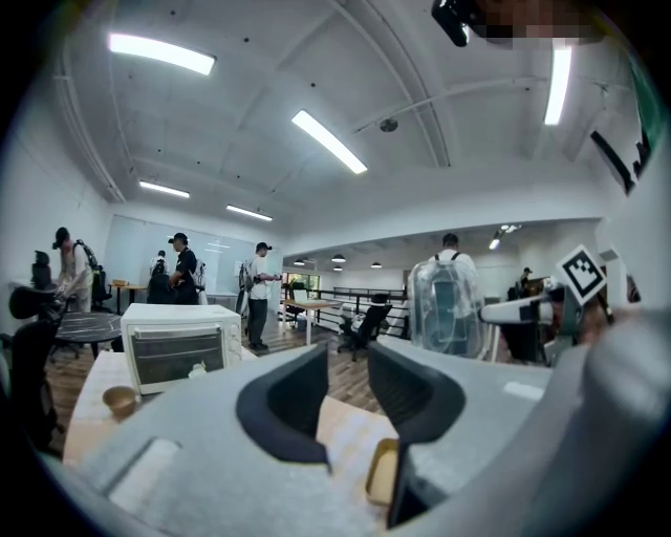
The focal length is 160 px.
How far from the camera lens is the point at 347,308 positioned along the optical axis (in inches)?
136.81

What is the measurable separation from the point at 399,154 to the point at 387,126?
1.44 meters

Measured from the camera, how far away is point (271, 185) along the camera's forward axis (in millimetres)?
3789

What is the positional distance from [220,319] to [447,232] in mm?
3043

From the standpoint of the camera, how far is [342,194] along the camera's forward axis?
3.94 meters

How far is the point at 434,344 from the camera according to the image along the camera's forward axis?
20.7cm

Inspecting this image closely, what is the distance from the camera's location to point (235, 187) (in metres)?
3.57

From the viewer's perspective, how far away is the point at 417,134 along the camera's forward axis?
2.01 m

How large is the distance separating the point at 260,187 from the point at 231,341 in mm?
4584

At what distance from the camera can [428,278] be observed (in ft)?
0.81

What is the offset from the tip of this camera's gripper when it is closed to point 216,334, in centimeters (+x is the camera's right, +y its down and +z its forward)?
(-47.1, 19.6, 35.1)

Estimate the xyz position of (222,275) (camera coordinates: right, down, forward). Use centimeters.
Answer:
(-344.9, 27.5, 388.1)

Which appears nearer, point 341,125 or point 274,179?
point 341,125

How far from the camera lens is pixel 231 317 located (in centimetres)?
51.7

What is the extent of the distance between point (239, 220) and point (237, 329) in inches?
197.84

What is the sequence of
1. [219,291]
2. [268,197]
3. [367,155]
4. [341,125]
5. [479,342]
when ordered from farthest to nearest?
[268,197]
[219,291]
[367,155]
[341,125]
[479,342]

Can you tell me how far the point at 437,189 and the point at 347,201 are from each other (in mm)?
2086

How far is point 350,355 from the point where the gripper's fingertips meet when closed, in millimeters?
2605

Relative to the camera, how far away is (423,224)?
2582mm

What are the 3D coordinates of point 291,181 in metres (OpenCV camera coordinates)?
(-1.331, -2.161, 3.698)

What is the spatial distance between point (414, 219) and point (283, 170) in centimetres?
309.3

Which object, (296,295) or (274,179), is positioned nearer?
(296,295)

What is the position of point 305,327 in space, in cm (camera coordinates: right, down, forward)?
(-88.6, 145.0, 349.7)

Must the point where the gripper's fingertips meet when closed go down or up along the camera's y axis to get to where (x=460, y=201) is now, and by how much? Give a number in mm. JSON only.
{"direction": "up", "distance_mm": 1126}

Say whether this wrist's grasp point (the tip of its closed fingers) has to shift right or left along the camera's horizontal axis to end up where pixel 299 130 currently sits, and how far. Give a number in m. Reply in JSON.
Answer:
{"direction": "left", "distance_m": 0.782}

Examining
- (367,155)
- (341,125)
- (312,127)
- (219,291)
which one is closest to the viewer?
(312,127)
